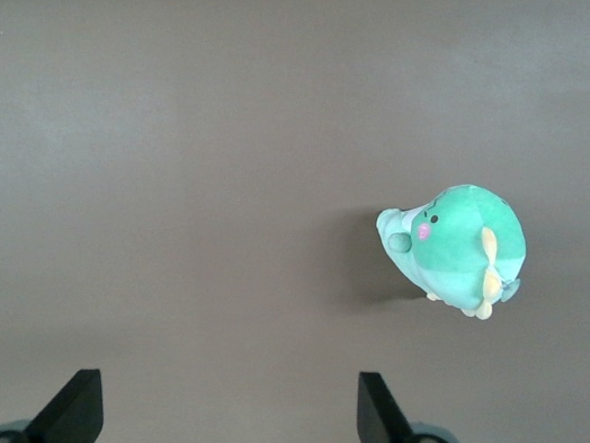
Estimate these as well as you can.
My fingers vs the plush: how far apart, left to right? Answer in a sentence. The TCP must translate sideways to align with the plush, by 19.6 centimeters right.
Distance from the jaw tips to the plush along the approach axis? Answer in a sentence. Measured along the approach axis, the fingertips are short of the plush by 24.3 centimeters.
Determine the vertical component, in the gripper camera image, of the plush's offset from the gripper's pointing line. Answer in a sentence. On the wrist cam picture, the plush is away from where the fingers aim, vertically, by 1.2 centimeters up.
